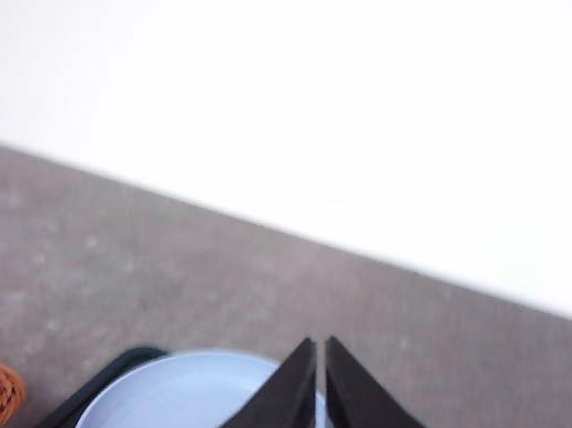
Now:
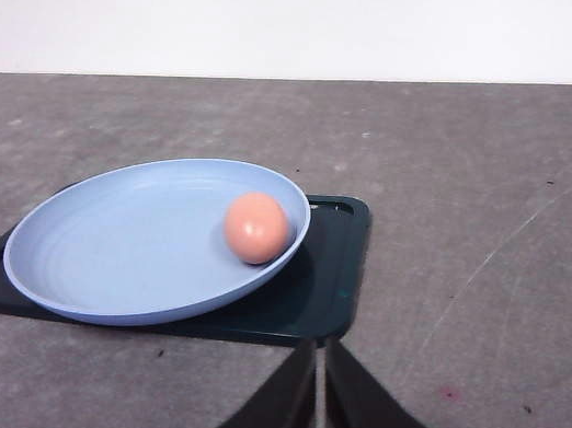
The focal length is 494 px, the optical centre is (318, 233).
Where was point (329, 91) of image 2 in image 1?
[376, 274]
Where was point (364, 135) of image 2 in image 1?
[403, 344]
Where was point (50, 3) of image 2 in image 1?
[150, 131]
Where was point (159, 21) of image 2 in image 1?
[240, 171]
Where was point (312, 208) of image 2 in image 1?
out of view
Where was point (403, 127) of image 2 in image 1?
[440, 344]
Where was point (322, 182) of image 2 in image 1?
hidden
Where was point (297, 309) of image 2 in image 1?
out of view
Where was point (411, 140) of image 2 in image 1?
[446, 364]
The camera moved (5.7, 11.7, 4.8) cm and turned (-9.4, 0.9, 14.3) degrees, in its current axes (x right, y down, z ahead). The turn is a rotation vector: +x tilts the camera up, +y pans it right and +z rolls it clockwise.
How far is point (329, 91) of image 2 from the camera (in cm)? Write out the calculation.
Same point in image 1: (376, 274)
Lens distortion: small
Corrected for the turn = (376, 274) rotated by (9.4, -0.9, -14.3) degrees = (367, 179)
Disparity in y = 179 - 91 = 88 px
Pixels from centre = 179 - 233 = -54 px
Depth = (focal length · move down - pixels from centre · move ahead) / disparity = (494 · 11.7 - (-54) · 4.8) / 88 = (5779.8 - (-259.2)) / 88 = 6039 / 88 = 68.6 cm
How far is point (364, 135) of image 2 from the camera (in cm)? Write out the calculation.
Same point in image 1: (403, 344)
Lens distortion: small
Corrected for the turn = (403, 344) rotated by (9.4, -0.9, -14.3) degrees = (408, 239)
Disparity in y = 239 - 135 = 104 px
Pixels from centre = 239 - 233 = 6 px
Depth = (focal length · move down - pixels from centre · move ahead) / disparity = (494 · 11.7 - 6 · 4.8) / 104 = (5779.8 - 28.8) / 104 = 5751 / 104 = 55.3 cm
